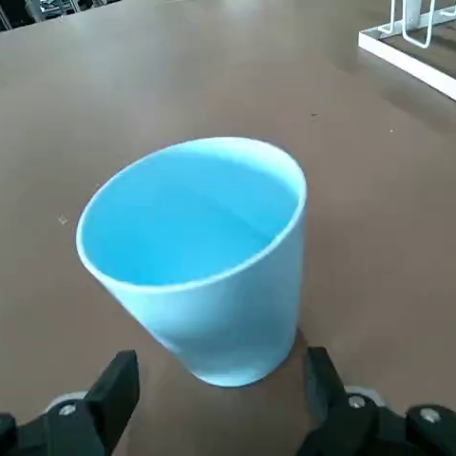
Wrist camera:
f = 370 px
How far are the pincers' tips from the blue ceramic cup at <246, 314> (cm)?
Estimated at 5.1 centimeters.
